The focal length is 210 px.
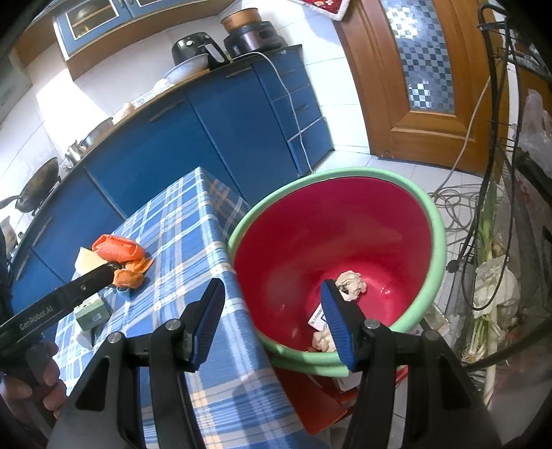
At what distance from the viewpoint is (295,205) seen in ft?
1.021

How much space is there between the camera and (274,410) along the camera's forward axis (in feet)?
0.314

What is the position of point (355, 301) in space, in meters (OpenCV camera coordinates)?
(0.159, 0.142, 0.373)

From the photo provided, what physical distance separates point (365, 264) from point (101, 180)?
2.712ft

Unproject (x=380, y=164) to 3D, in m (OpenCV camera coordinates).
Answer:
(0.626, -0.374, 1.089)

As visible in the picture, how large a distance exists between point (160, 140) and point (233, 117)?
337mm

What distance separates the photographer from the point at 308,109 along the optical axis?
111.5 cm

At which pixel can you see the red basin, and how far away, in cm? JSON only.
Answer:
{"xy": [345, 235], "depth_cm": 34.8}

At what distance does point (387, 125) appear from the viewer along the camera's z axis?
36.31 inches

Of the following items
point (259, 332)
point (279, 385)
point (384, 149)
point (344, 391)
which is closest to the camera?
point (279, 385)

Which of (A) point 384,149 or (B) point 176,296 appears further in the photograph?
(A) point 384,149

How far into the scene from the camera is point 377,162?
3.656ft

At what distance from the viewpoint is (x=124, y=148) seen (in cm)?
56.8

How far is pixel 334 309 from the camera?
92 millimetres

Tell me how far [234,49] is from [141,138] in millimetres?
748

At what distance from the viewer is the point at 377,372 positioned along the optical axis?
0.164ft

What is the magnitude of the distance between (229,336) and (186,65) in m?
0.911

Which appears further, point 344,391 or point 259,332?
point 344,391
